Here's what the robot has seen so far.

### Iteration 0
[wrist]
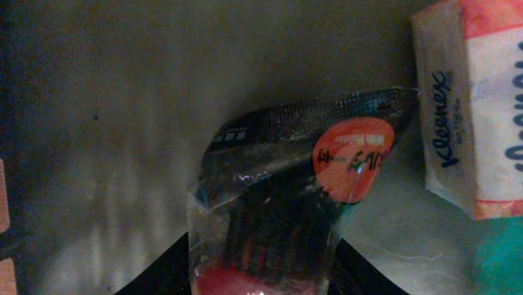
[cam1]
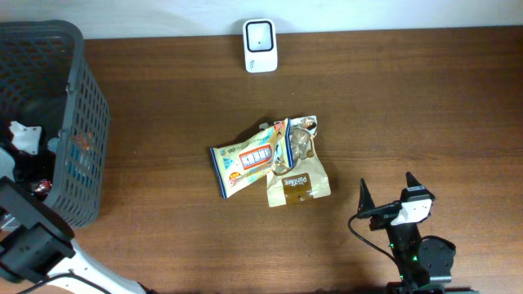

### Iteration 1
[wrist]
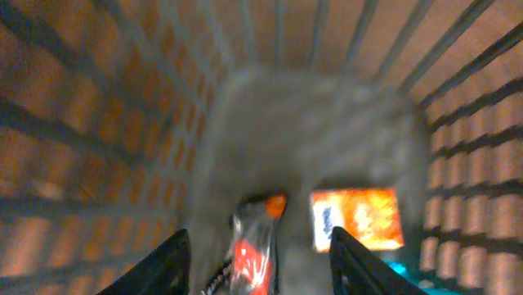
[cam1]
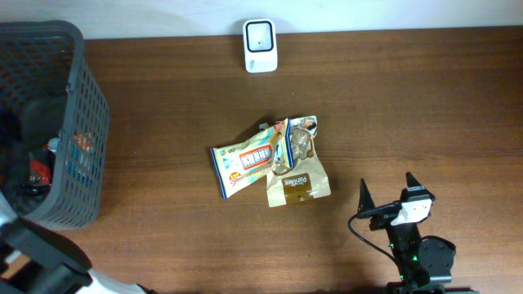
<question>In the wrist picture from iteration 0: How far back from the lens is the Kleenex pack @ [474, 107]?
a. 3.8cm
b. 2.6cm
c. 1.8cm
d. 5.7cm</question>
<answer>d</answer>
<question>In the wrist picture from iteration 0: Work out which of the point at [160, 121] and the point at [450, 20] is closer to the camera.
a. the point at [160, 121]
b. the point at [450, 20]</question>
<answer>b</answer>
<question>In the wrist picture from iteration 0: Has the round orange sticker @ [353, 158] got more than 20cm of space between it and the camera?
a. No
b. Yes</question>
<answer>a</answer>
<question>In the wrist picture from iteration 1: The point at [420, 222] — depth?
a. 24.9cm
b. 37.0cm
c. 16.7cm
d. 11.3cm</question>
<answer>a</answer>
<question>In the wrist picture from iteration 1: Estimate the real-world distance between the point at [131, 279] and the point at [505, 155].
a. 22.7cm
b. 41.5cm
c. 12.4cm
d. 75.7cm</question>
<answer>a</answer>
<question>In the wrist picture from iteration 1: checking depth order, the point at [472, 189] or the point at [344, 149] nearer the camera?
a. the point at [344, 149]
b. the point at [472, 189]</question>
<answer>b</answer>
